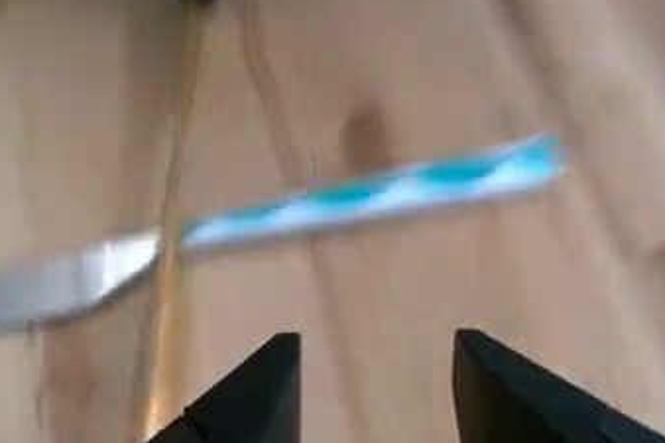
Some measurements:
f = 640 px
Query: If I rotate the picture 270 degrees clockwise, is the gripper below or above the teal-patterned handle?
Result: below
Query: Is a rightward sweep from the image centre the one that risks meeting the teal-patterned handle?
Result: yes
